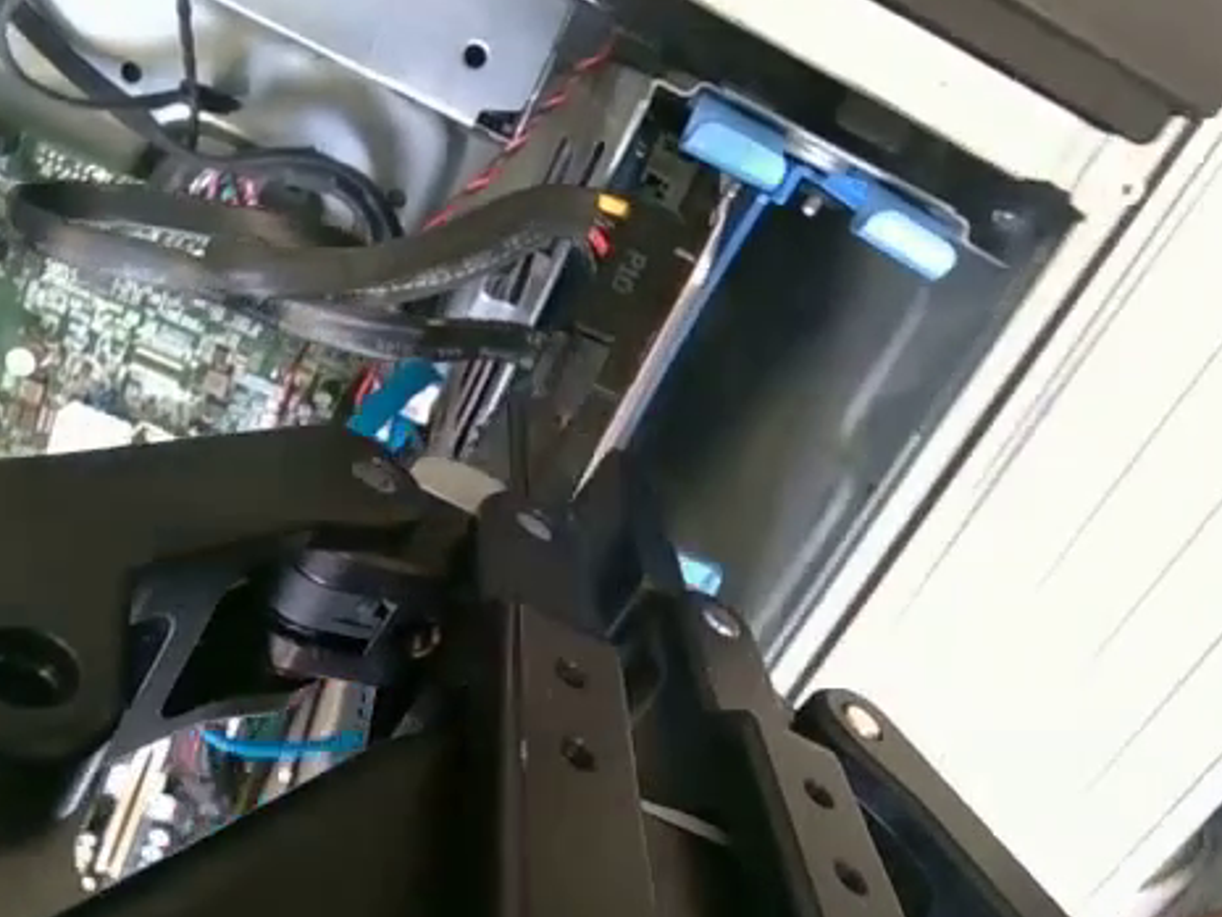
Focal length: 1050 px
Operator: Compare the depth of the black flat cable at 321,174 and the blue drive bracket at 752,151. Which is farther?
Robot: The black flat cable
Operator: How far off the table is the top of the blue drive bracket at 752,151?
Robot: 15.8cm
